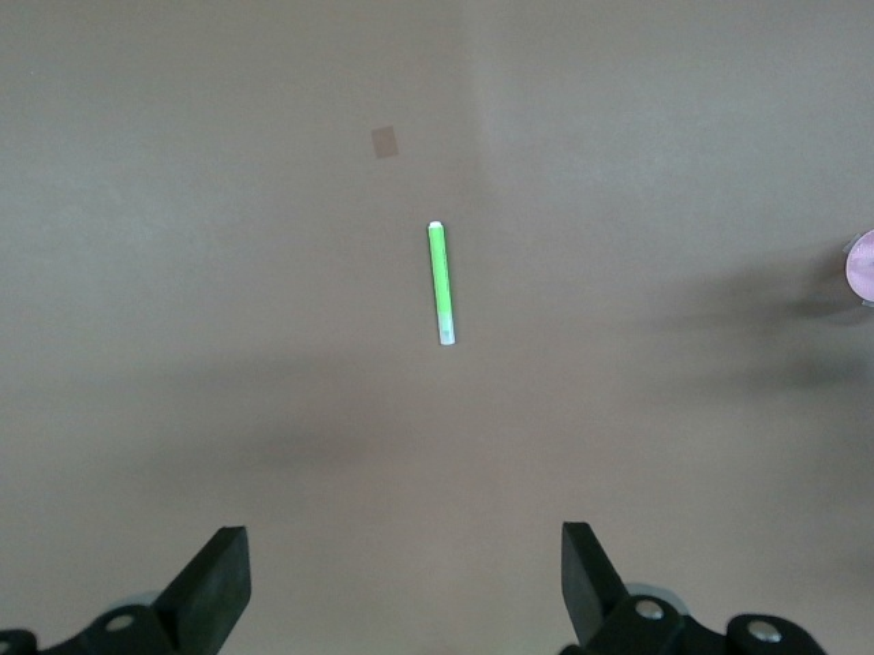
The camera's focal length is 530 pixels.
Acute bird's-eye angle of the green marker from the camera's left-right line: 84 degrees
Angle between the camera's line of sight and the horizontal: 81 degrees
